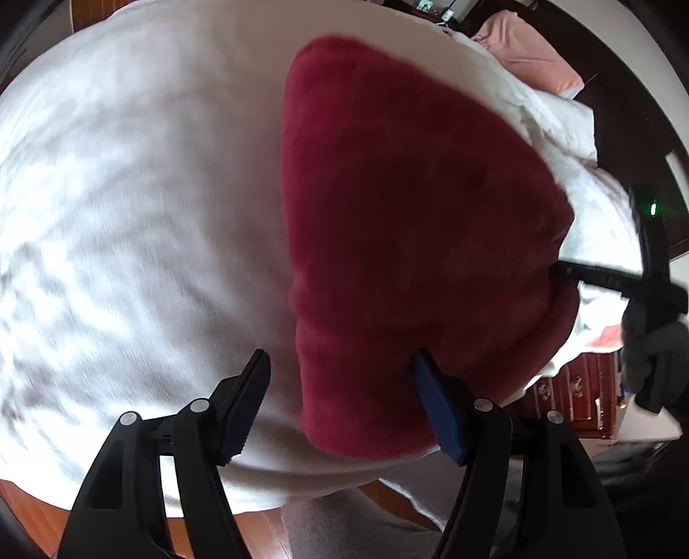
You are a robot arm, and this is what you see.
Can you measure point (138, 339) to point (182, 176)? (in centimetres) Answer in a sentence.
=> Point (182, 176) lies at a distance from point (138, 339) of about 12.9cm.
What's the z-distance of point (182, 176) from the camera? (in centimetres) Answer in a sentence.
=> The distance between the lens and point (182, 176) is 17.1cm.
What is the distance between point (209, 201) and point (161, 236), measured point to point? (in centimetres) Tell me briefly.
=> Straight-line distance, point (209, 201) to point (161, 236): 4.5cm.
How far apart, point to point, are point (234, 397) and point (281, 84)? (in centimetres) Answer in a sentence.
=> Going straight from point (234, 397) to point (281, 84) covers 27.9cm.
Estimate depth: point (234, 397). (in centimetres) Answer in a sentence.
=> The photo places point (234, 397) at a depth of 7.8cm.
Is point (138, 339) nearer to the point the photo was taken from than point (281, 84)? Return a boolean.
=> True
Ranking point (169, 337) and point (209, 201) by distance from the camera, which comes out farther? Answer in a sentence.
=> Checking point (169, 337) against point (209, 201), the farther from the camera turns out to be point (209, 201).
